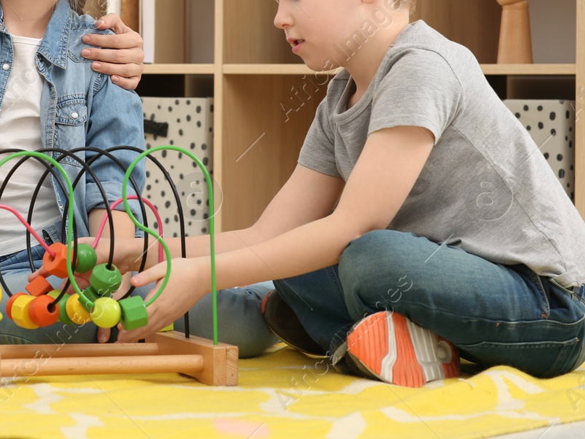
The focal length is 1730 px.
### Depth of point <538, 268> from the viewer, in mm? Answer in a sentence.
In this image, the depth of point <538, 268> is roughly 2248 millimeters.

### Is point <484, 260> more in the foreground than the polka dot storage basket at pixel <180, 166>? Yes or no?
Yes

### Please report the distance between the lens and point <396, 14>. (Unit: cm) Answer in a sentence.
Measured from the camera, point <396, 14> is 237.8 centimeters away.

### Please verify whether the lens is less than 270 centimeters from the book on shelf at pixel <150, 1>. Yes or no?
No

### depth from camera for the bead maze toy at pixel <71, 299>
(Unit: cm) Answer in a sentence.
In this image, the depth of the bead maze toy at pixel <71, 299> is roughly 215.9 centimeters.

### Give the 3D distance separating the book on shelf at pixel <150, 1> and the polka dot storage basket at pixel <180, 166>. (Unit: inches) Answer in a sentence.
As the crow flies, the book on shelf at pixel <150, 1> to the polka dot storage basket at pixel <180, 166> is 13.2 inches.

